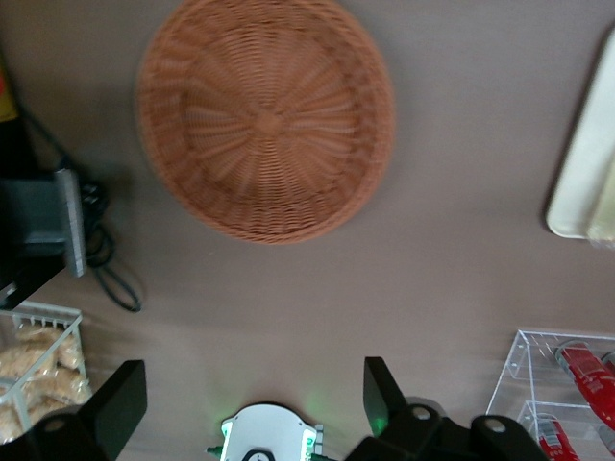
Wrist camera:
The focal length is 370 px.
(1) Give the depth of pixel column 435, row 367 relative to the camera. (Unit: inches)
Solution: 25.5
(2) Give the depth of pixel column 26, row 212 relative to the camera. (Unit: inches)
Solution: 19.0
(3) Give the depth of pixel column 544, row 426 relative to the camera. (Unit: inches)
Solution: 25.3
(4) Give the depth of pixel column 363, row 326 relative to the camera. (Unit: inches)
Solution: 24.3
(5) Give the depth of pixel column 381, row 160 relative to the camera. (Unit: inches)
Solution: 16.8
